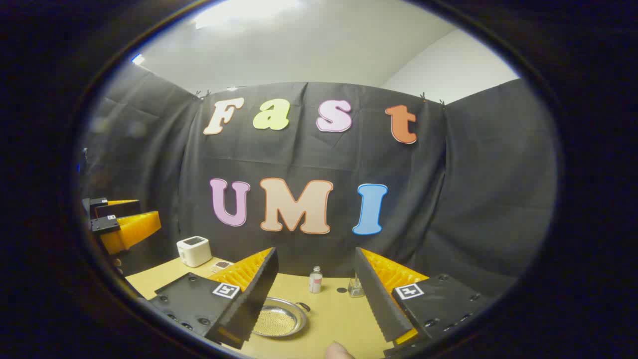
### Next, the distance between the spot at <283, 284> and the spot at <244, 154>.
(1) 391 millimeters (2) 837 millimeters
2

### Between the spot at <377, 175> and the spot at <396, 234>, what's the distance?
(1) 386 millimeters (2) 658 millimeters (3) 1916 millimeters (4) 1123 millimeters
1

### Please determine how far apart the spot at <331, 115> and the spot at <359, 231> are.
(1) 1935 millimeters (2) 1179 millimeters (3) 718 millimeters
3

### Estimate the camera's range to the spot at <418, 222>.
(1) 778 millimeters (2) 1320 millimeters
1

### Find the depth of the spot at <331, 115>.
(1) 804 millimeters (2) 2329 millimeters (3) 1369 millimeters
1

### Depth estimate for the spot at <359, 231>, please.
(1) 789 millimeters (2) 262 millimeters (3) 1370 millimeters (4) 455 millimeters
1

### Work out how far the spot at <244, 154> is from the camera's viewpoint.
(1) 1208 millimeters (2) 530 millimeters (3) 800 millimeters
3

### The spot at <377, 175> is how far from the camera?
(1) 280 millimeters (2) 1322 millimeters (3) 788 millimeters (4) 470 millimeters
3

